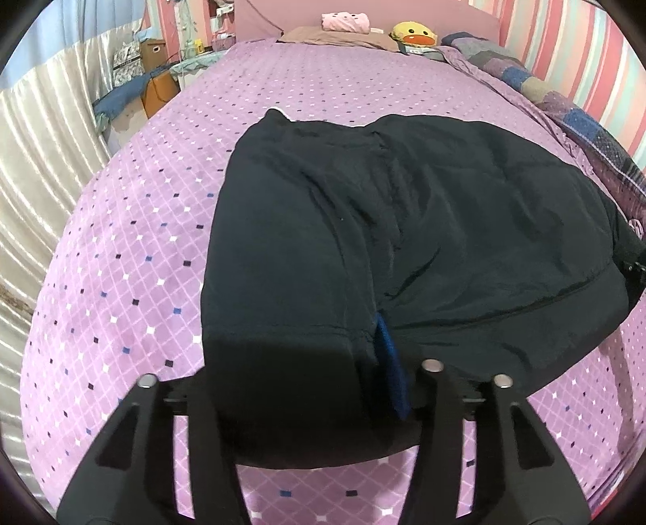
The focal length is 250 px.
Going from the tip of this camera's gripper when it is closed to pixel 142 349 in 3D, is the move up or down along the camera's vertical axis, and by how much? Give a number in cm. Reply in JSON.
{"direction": "down", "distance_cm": 5.3}

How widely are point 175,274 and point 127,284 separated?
0.071 m

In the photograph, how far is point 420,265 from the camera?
14.7cm

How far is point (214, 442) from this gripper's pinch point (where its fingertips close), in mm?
92

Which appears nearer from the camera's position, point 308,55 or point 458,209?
point 458,209

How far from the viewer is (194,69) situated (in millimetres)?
1136

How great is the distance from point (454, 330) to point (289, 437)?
118 mm

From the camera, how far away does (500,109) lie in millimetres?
596

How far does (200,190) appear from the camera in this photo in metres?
0.297

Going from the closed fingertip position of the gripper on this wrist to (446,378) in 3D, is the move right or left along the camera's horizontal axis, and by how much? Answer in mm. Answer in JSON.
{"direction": "right", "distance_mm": 39}

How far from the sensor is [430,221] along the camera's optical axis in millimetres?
158

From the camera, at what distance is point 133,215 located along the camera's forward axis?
276 mm

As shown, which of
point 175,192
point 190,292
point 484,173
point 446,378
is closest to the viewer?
point 446,378

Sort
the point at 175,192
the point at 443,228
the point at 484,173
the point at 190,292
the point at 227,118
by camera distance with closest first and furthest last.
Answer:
1. the point at 443,228
2. the point at 484,173
3. the point at 190,292
4. the point at 175,192
5. the point at 227,118

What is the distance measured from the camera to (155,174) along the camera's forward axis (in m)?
0.325

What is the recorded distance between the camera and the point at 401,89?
545 millimetres

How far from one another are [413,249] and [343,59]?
3.143 ft

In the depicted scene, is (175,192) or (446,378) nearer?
(446,378)

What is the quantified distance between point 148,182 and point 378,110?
45.1 cm

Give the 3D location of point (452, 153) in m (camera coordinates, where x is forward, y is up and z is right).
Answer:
(0.193, 0.097, 0.120)

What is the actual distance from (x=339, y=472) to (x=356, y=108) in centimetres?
55.7

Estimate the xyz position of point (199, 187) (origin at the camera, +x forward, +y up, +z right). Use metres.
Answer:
(0.300, 0.096, -0.165)

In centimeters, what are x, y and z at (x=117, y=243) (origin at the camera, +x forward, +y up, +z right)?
(25.0, 2.0, -27.3)

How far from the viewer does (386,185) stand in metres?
0.166

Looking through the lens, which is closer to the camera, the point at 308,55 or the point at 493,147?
the point at 493,147

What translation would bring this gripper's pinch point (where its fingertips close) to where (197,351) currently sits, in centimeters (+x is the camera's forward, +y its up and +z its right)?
(5.7, -4.6, -10.8)

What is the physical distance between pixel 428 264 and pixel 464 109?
64.3 cm
